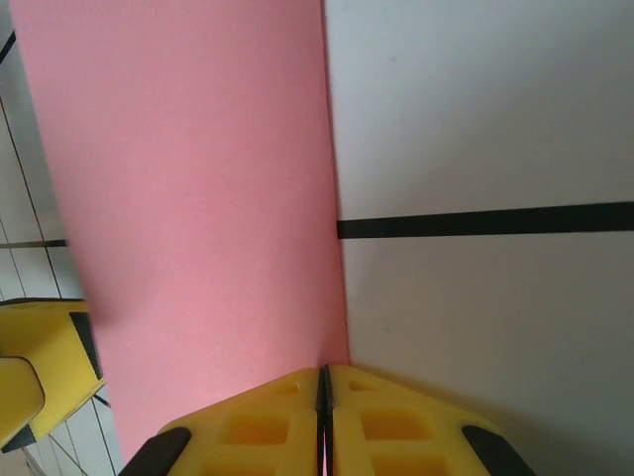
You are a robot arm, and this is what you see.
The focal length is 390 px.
- Compute the up-down displacement of the pink paper at pixel (181,111) from the gripper's pointing axis in the gripper's own frame. I need it in mm. Answer in a sentence.
- In the eye-in-hand camera, the up/down gap between the gripper's aim and the pink paper at pixel (181,111) is 58 mm up.
- Do you need to move left to be aligned with the pink paper at pixel (181,111)?
- yes
- In gripper-forward terms, how far away is the pink paper at pixel (181,111) from the tips, in mm? Answer in a sentence.
- Looking down the gripper's axis, the fingertips are behind the pink paper at pixel (181,111) by 35 mm.
